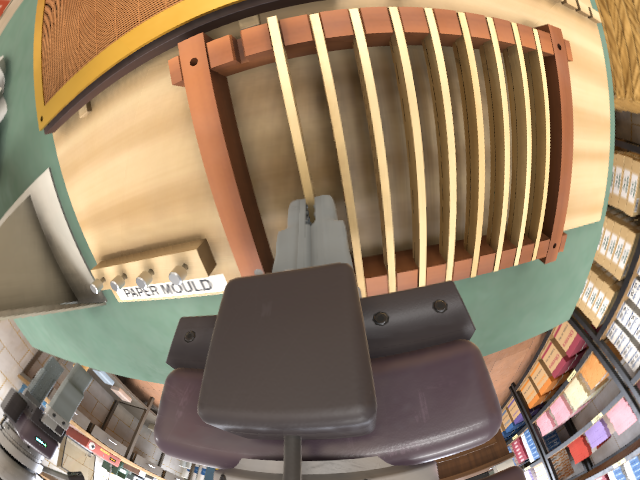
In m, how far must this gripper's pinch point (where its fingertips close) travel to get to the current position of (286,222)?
0.039

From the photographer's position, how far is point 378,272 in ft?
0.587

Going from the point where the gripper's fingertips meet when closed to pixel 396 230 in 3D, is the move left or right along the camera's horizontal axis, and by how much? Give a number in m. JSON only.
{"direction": "right", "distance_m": 0.063}

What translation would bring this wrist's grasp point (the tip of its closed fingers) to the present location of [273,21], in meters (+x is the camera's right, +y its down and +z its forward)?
(-0.022, -0.103, -0.058)

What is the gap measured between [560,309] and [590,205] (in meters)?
0.176

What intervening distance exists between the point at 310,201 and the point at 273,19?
0.358 ft

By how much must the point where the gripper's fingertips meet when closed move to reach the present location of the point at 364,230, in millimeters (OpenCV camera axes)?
(37, 8, 34)

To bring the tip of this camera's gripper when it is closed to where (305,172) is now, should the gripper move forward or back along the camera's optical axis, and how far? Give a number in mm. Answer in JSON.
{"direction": "back", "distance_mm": 20}

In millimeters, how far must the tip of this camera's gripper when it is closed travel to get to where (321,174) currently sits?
35

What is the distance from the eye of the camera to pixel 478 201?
14.9cm

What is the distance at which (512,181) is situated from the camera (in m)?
0.157

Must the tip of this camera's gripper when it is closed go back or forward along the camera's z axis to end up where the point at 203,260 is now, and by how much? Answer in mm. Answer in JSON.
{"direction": "forward", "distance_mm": 29}

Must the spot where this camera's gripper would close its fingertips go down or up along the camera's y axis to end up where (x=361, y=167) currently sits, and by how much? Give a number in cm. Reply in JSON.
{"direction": "up", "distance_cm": 3.6}

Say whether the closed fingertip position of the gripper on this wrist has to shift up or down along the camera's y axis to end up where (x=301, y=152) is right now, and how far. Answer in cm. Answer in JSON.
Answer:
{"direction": "up", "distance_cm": 3.3}

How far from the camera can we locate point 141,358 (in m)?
0.300

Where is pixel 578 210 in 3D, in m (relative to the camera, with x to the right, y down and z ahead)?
(0.290, -0.033, 0.176)

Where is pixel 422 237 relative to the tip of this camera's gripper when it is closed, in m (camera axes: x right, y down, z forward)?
(0.072, 0.013, 0.003)

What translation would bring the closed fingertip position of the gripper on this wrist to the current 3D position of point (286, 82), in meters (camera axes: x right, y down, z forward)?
(-0.014, -0.069, -0.042)

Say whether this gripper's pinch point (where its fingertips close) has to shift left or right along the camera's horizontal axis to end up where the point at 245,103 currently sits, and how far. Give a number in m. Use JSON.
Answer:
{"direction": "left", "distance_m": 0.048}
